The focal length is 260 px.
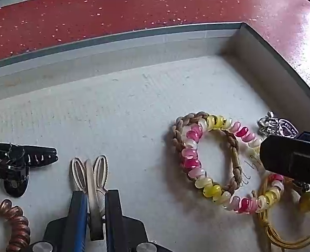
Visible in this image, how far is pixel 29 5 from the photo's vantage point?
280mm

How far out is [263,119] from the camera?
0.189 meters

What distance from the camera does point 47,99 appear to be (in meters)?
0.181

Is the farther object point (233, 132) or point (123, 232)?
point (233, 132)

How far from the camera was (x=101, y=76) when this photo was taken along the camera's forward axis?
0.664 ft

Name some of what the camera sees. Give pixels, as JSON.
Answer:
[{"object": "beige tie", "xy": [91, 180]}, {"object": "braided band", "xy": [232, 147]}]

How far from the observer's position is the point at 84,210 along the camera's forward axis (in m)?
0.100

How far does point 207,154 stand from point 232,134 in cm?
2.2

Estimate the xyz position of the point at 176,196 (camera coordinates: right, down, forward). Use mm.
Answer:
(14, 40, 148)

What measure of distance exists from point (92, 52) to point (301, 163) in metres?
0.157

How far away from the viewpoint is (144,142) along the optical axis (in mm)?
168

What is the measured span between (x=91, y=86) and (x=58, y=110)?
33 mm

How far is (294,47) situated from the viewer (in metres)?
0.287

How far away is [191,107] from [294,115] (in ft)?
0.300

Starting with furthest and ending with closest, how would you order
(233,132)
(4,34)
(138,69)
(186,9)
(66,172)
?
(186,9), (4,34), (138,69), (233,132), (66,172)

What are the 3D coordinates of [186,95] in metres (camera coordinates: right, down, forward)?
(0.025, -0.023, 0.200)

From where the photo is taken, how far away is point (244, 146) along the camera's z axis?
17.4cm
